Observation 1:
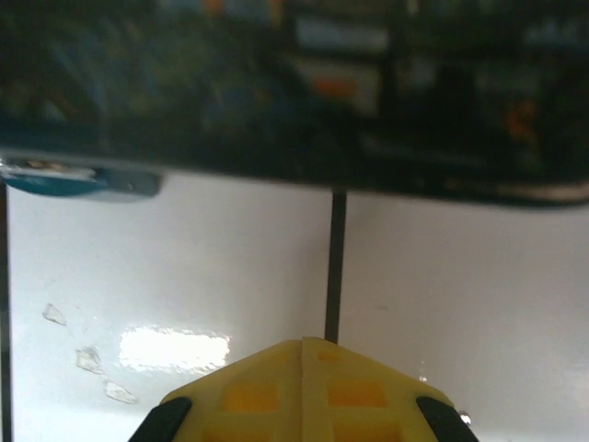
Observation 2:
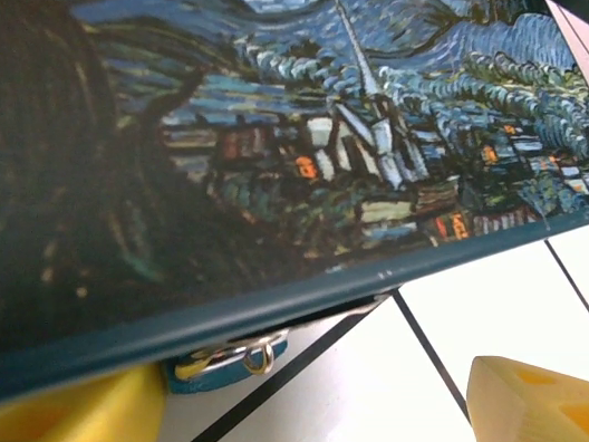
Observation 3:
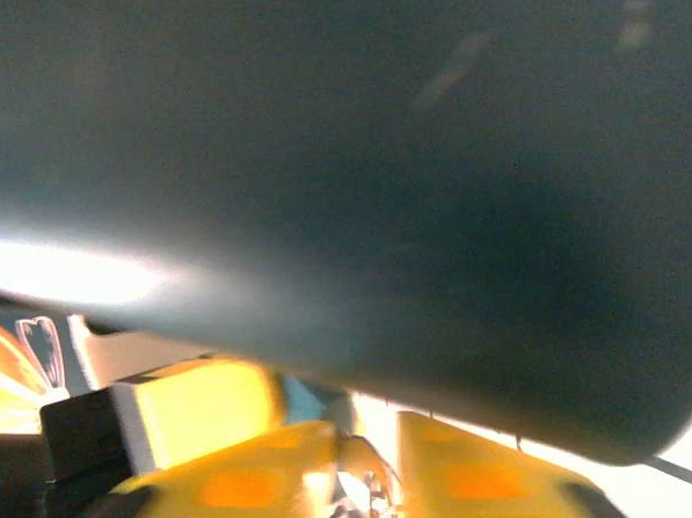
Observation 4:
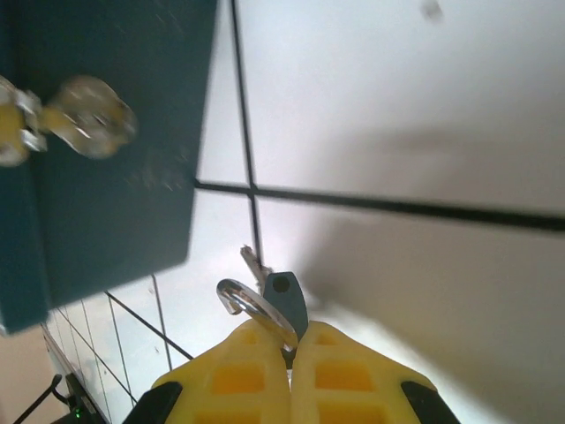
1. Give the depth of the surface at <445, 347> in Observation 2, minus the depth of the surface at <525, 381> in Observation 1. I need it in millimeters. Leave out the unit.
49
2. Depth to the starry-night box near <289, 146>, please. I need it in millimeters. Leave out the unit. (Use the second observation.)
48
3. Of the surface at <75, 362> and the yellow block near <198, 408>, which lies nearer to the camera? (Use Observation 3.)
yellow block near <198, 408>
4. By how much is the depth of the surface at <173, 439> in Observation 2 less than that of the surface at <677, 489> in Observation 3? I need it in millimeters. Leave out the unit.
20
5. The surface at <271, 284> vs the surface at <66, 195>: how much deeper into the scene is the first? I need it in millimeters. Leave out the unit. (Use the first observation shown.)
24
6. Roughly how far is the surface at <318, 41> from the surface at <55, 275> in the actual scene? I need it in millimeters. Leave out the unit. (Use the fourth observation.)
114
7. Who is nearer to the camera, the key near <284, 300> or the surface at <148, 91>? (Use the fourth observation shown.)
key near <284, 300>
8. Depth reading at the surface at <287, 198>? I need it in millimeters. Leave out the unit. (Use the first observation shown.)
101
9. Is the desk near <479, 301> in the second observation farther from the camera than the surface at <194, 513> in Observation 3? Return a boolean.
true
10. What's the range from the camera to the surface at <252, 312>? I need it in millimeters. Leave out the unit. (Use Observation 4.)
88
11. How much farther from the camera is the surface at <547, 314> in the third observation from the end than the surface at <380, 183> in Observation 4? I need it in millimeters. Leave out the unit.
97
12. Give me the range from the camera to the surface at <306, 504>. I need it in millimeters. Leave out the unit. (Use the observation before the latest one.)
60
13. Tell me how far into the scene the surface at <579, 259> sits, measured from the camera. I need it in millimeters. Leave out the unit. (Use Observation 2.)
212
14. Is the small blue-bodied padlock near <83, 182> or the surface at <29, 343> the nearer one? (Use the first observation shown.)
small blue-bodied padlock near <83, 182>
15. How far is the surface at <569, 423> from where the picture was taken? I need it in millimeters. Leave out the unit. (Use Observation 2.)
63
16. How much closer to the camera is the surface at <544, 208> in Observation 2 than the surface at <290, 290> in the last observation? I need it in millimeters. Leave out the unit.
24
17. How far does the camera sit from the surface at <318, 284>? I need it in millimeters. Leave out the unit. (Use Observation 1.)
102
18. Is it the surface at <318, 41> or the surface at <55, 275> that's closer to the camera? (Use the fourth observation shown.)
surface at <318, 41>
